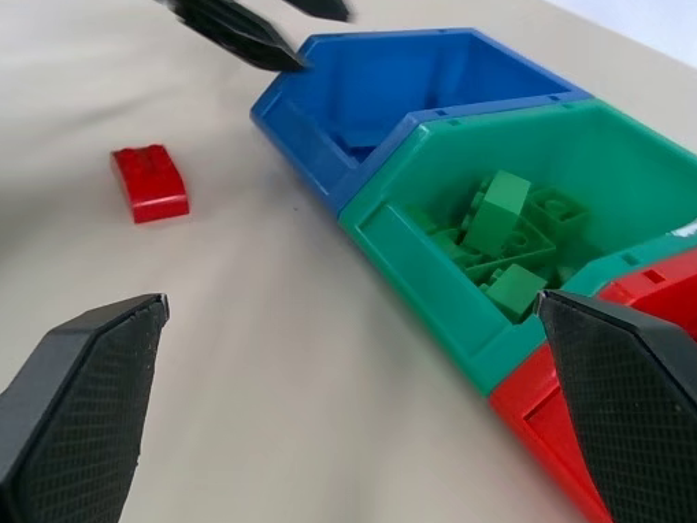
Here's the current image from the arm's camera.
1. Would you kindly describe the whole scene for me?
Three joined bins in blue, green and red sit on a pale surface, and the green one holds several green toy blocks. A single red block lies on the surface to the left. Dark gripper fingers show at the lower corners, and another dark, pointed two-part tool or gripper reaches in at the top.
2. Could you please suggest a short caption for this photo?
Sorting toy blocks into coloured bins
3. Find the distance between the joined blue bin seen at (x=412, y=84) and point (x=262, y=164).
12.6 centimetres
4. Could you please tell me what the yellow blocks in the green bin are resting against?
The blocks in the green bin are actually green rather than yellow, and they are piled against one another.
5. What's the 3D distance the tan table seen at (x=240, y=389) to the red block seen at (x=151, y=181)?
14.2 centimetres
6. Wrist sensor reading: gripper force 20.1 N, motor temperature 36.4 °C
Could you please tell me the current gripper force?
20.1 N
